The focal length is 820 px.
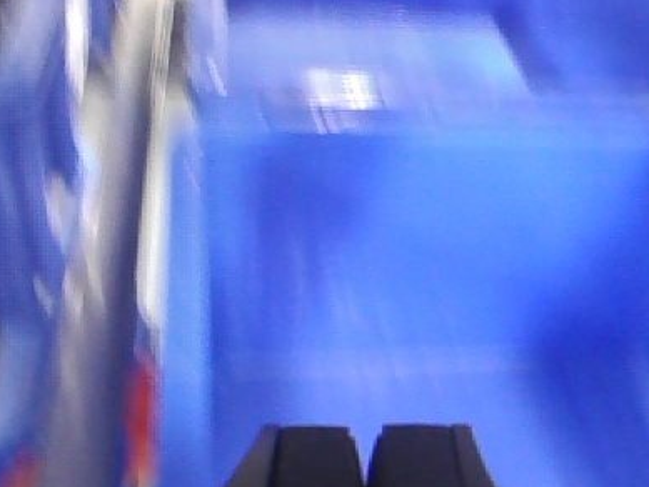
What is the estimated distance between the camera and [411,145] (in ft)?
1.40

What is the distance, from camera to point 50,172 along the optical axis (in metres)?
0.48

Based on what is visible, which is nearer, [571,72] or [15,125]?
[15,125]

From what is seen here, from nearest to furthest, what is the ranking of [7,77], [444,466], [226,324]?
1. [444,466]
2. [7,77]
3. [226,324]

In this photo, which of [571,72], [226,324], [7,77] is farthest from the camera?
[571,72]

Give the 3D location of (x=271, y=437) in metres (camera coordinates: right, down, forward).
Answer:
(-0.007, 0.027, 0.114)

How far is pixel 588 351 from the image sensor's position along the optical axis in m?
0.46

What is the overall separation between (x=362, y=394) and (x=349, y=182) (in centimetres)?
11.4

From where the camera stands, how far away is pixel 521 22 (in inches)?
32.52

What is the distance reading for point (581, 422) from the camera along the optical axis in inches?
18.35

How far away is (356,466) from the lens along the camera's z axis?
107 millimetres

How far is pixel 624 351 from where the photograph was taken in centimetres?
48.7

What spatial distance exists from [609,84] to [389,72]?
8.35 inches

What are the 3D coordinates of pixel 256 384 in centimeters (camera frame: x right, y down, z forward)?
(-3.9, 8.1, 47.4)

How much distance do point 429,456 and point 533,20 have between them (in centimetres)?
77.7

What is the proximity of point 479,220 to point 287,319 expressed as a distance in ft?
0.39

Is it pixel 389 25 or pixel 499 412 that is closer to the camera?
pixel 499 412

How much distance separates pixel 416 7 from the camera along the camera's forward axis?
34.96 inches

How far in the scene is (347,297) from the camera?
17.44 inches

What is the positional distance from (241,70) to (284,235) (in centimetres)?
37.2

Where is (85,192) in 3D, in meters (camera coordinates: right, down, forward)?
(-0.165, -0.035, 0.581)

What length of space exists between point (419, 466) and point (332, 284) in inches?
13.40

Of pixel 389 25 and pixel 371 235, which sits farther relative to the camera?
pixel 389 25
